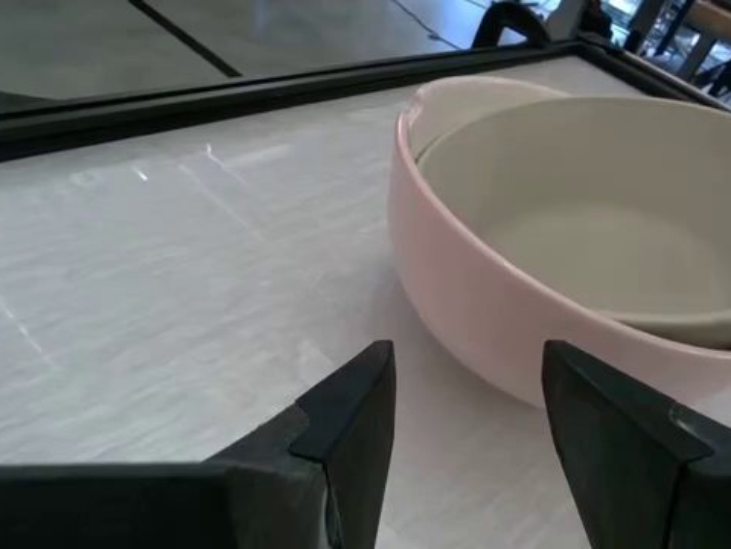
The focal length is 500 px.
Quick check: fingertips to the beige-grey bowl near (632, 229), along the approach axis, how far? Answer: 151 mm
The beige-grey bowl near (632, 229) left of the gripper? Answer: no
